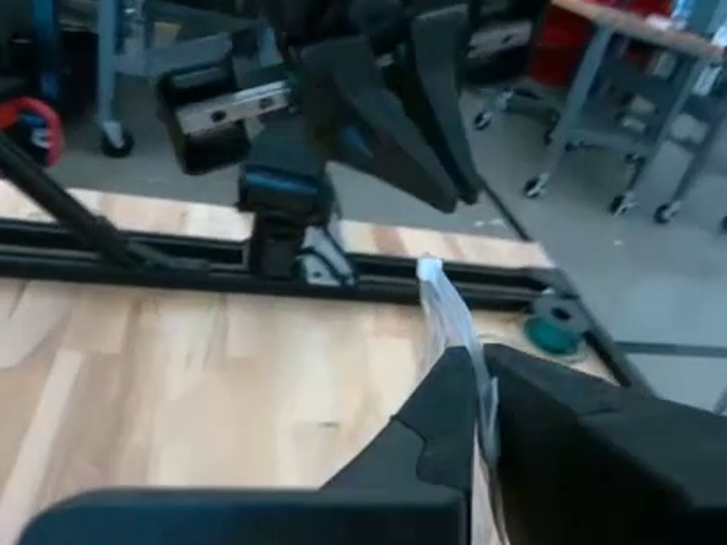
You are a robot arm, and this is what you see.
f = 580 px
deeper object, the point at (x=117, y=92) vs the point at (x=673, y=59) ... The point at (x=673, y=59).
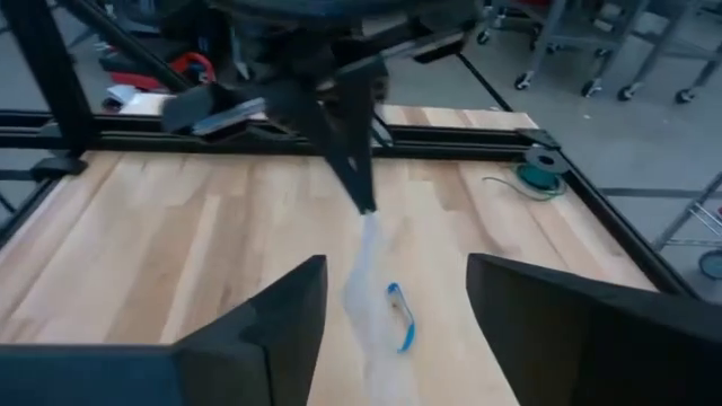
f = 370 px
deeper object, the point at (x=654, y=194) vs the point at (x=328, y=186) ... The point at (x=654, y=194).
